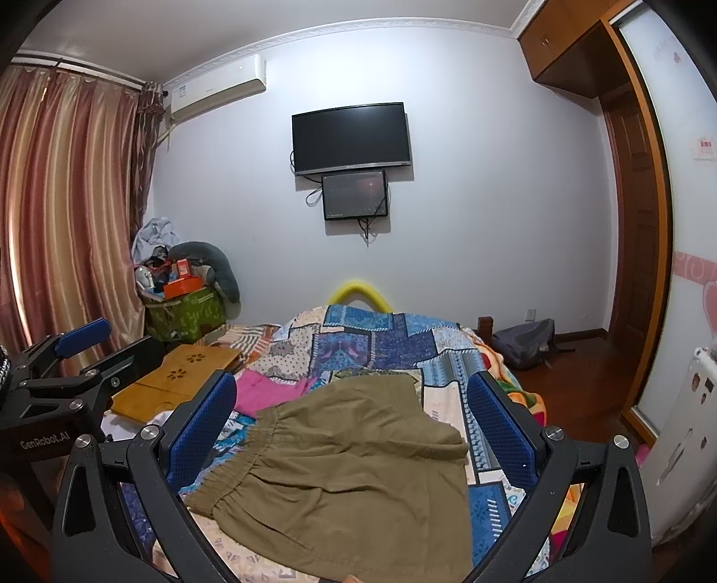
**Find the distance between pixel (192, 419) and the camera.**
0.08 m

**distance from camera to pixel (347, 442)?**
0.40 m

**Depth to pixel (343, 157), please.**
1.53 m

**What's the camera's distance to pixel (165, 237)?**
1.78 m

